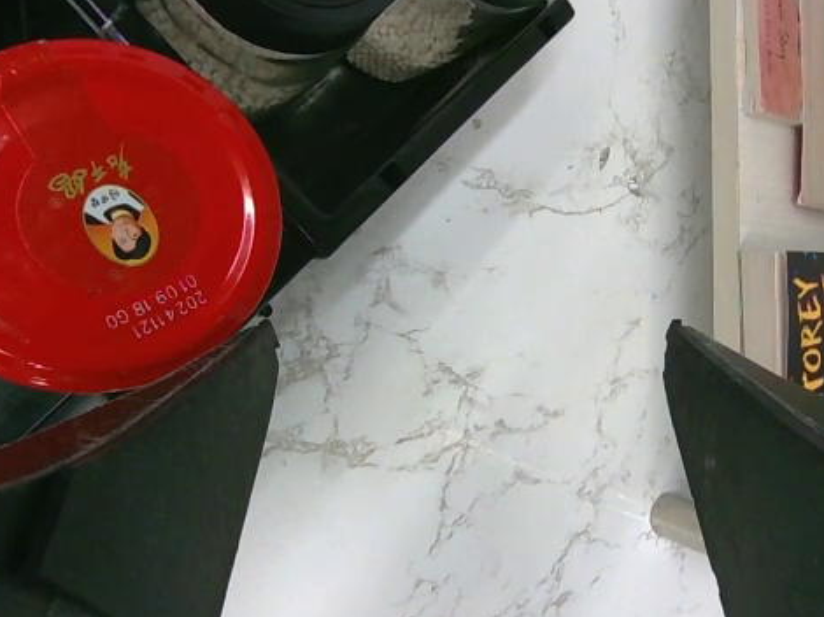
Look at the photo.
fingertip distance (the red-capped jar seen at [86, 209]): 7.9 cm
